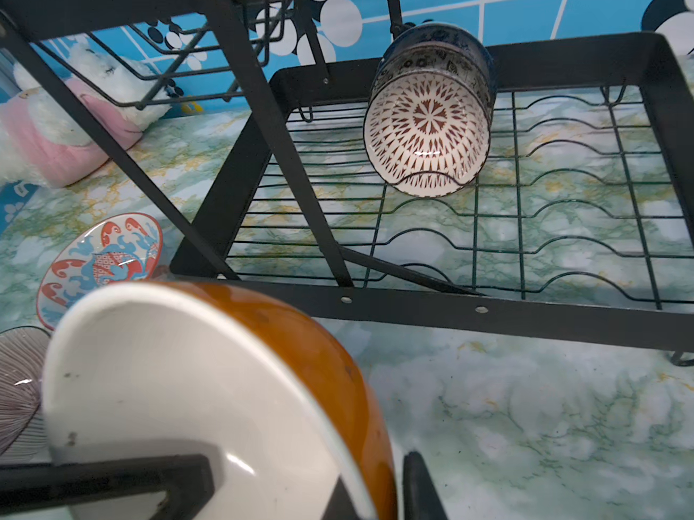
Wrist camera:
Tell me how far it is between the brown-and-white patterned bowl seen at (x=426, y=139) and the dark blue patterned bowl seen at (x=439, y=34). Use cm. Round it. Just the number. 8
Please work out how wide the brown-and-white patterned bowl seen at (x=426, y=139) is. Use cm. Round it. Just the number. 11
